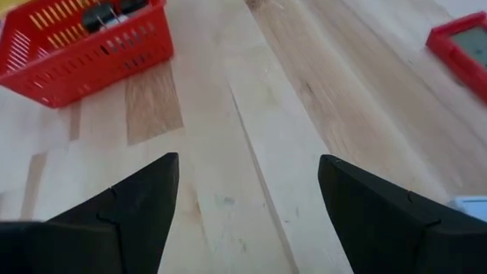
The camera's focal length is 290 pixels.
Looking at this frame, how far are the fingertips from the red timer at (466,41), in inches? 7.0
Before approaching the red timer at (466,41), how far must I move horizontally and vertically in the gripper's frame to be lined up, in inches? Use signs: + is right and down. [5.7, -1.5]
